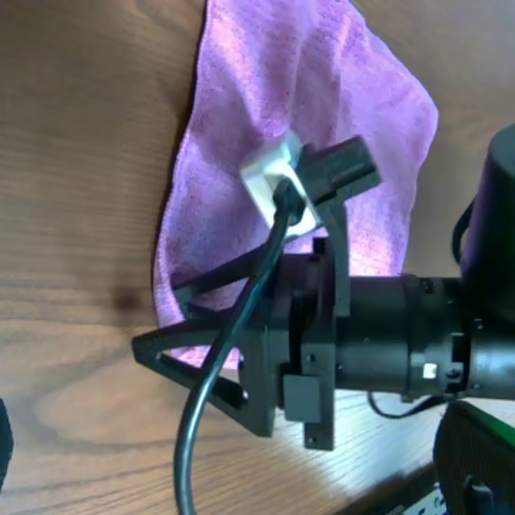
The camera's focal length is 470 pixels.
In the end effector frame, the vertical misalignment between the approach axis and the cloth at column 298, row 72 is 44 millimeters up.
The horizontal offset in the image from the tool tip to the cloth is 60 millimeters to the right.
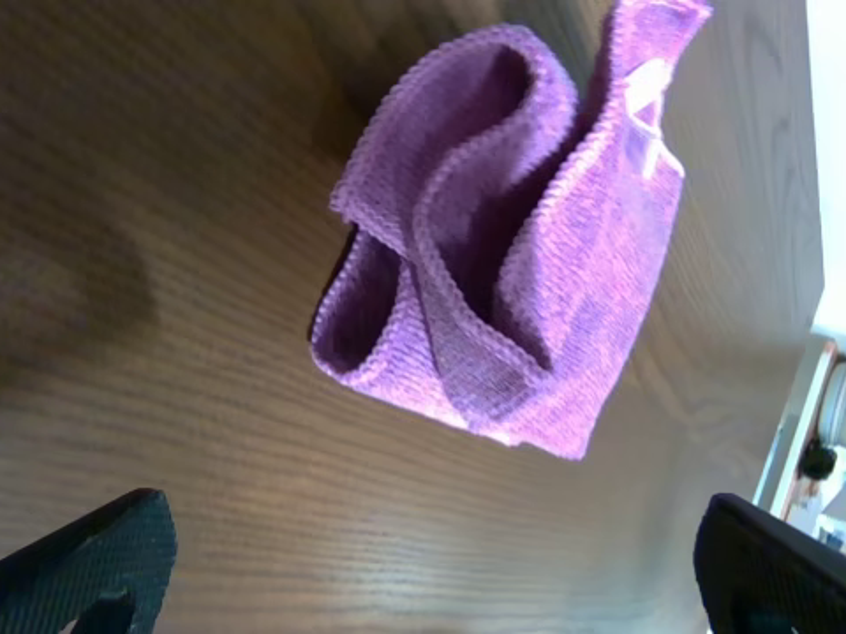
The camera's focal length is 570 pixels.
In the end effector frame, the vertical misalignment between the approach axis and the cloth at column 504, row 194 is 38 millimeters up.
The horizontal offset in the image from the tool tip to the cloth at column 504, row 194 is 19 millimeters to the right.
